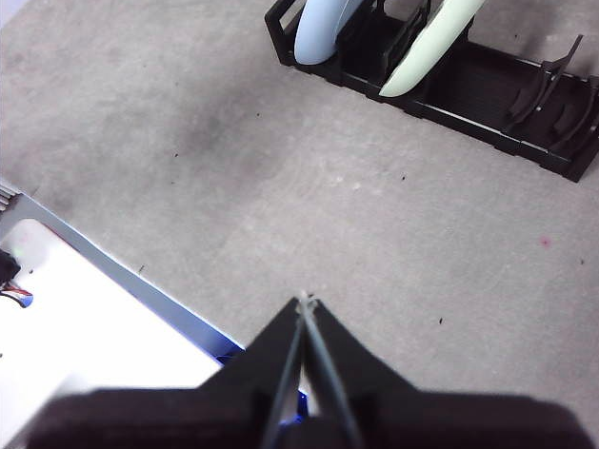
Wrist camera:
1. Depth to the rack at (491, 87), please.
0.508 m
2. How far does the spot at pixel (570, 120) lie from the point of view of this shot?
0.460 m
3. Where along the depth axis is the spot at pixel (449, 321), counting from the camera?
0.425 m
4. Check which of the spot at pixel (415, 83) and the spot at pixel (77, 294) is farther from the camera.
the spot at pixel (77, 294)
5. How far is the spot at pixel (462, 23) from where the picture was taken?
0.382 m
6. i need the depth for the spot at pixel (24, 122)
0.672 m
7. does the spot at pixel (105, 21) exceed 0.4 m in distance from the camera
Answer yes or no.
yes
